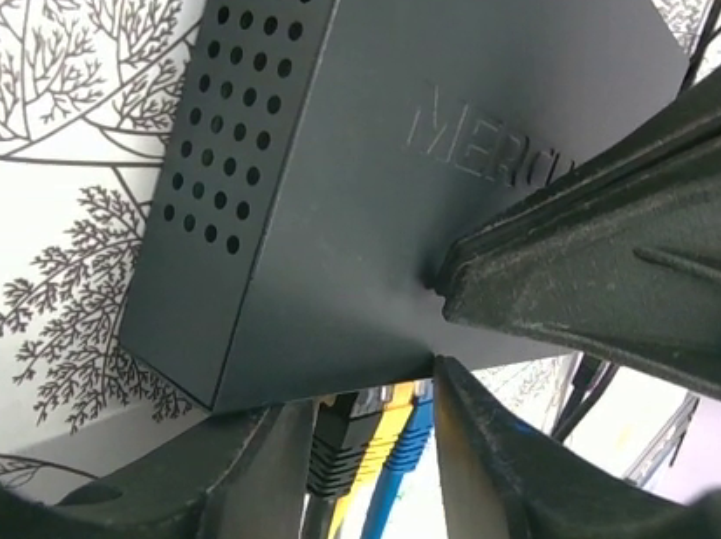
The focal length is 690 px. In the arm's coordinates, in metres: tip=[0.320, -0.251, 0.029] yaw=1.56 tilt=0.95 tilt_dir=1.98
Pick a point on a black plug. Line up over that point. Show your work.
Black plug: pixel (336, 447)
Where the gripper would land: (369, 370)
Offset right in the image ≈ -0.009 m
Offset up in the image ≈ -0.017 m
Image right, in the arm's axes = (cos(yaw), sin(yaw)) = (cos(1.56), sin(1.56)) = (0.011, 1.000)
Image up, in the arm's axes = (-sin(yaw), cos(yaw)) = (-1.000, 0.011)
Move = offset right · image right + offset up · image up = -0.009 · (0.011, 1.000) + (-0.017) · (-1.000, 0.011) = (0.017, -0.009) m
New position = tip + move = (0.320, -0.251) + (0.017, -0.009) = (0.337, -0.260) m
Distance to move = √(0.017² + (-0.009)²) = 0.019 m
Lined up before moving (within 0.02 m)? 0.019 < 0.02, so yes
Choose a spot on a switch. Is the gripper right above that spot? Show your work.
Switch: pixel (407, 89)
Where the gripper would land: (369, 370)
Offset right in the image ≈ -0.006 m (measured in the arm's xy plane; from this camera angle, the point appears right of the landing spot)
Offset up in the image ≈ 0.064 m
Image right, in the arm's axes = (cos(yaw), sin(yaw)) = (cos(1.56), sin(1.56)) = (0.011, 1.000)
Image up, in the arm's axes = (-sin(yaw), cos(yaw)) = (-1.000, 0.011)
Move = offset right · image right + offset up · image up = -0.006 · (0.011, 1.000) + 0.064 · (-1.000, 0.011) = (-0.064, -0.005) m
New position = tip + move = (0.320, -0.251) + (-0.064, -0.005) = (0.256, -0.256) m
Distance to move = √((-0.064)² + (-0.005)²) = 0.064 m
Lined up (within 0.02 m)? 0.064 ≥ 0.02, so no
